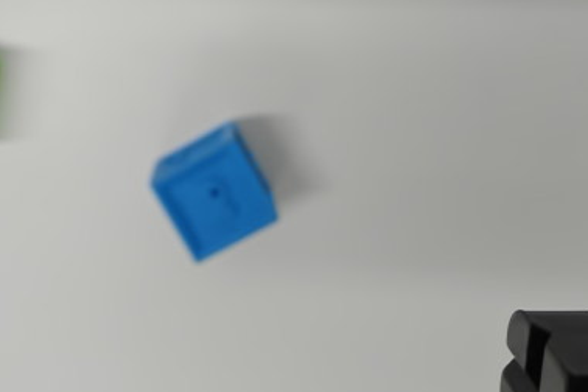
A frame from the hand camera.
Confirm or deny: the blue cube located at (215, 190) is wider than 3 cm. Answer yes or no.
yes
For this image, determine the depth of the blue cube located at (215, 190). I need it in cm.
approx. 42.8 cm
